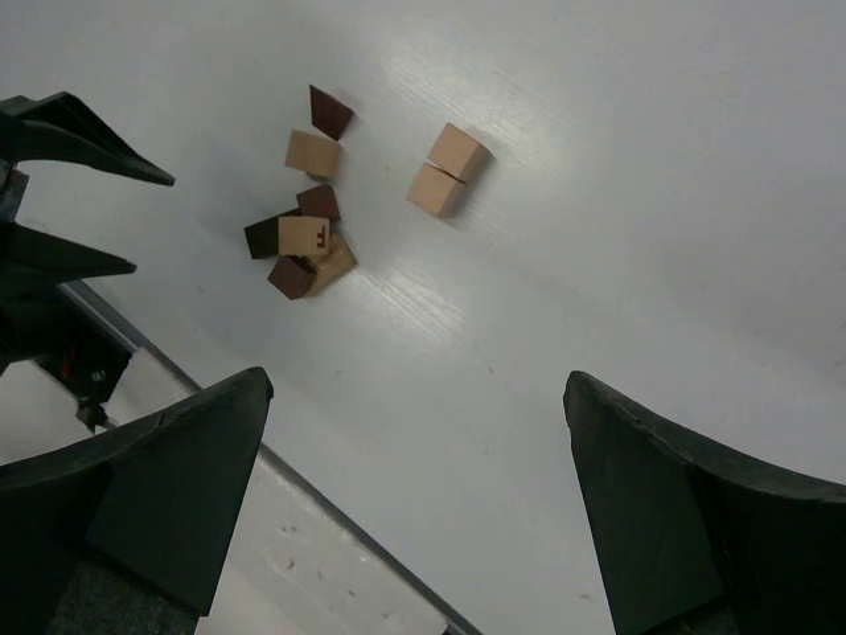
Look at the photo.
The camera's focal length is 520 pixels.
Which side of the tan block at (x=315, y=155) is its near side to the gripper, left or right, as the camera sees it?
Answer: Right
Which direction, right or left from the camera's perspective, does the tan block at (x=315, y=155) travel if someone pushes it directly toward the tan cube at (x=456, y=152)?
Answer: Right
